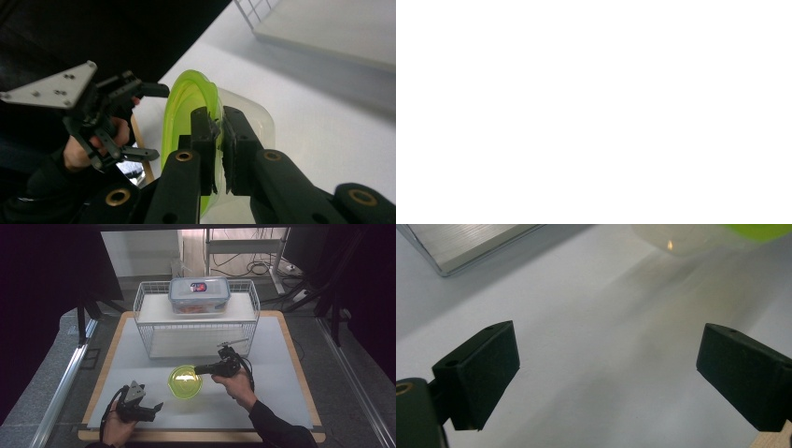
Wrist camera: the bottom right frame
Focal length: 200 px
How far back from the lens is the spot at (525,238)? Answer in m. about 0.224 m
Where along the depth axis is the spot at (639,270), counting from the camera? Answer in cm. about 19.5 cm
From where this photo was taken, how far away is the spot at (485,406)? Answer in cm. about 7.3 cm
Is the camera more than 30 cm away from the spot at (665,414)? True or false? false
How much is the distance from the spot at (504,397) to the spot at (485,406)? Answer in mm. about 70 mm
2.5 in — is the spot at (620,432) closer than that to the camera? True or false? false
